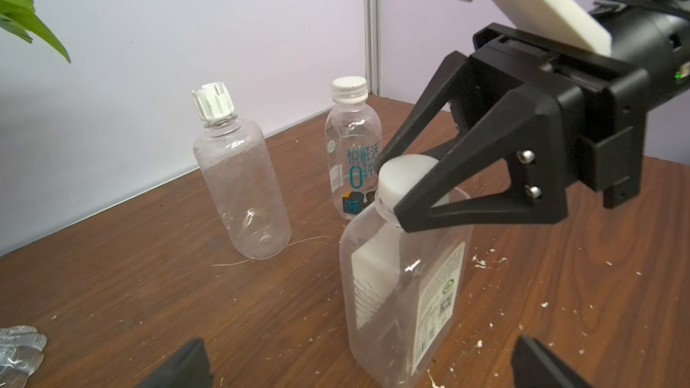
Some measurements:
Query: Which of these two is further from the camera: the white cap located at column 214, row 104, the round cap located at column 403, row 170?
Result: white cap
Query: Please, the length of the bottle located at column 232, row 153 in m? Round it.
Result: 0.19
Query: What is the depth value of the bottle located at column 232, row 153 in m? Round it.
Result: 0.30
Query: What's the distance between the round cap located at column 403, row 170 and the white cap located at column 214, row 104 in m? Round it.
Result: 0.21
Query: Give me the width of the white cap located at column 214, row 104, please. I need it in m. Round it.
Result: 0.03
